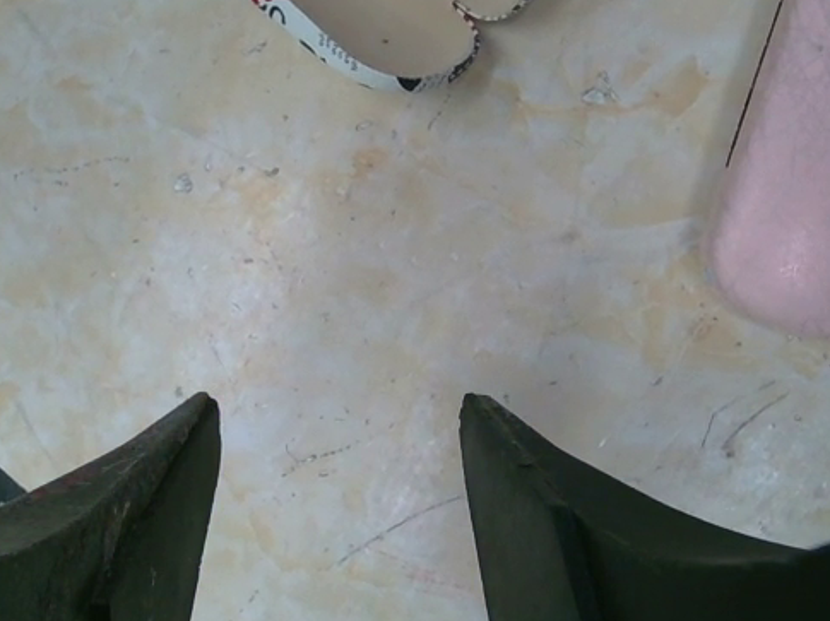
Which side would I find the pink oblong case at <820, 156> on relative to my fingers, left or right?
right
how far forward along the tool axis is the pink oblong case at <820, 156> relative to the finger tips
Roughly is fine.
7 cm
